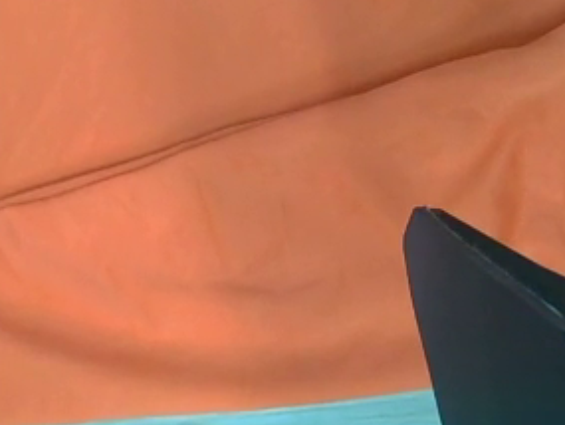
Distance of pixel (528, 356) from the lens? about 3.9 in
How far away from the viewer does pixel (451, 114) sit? about 11.3 in
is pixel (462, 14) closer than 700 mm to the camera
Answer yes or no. yes
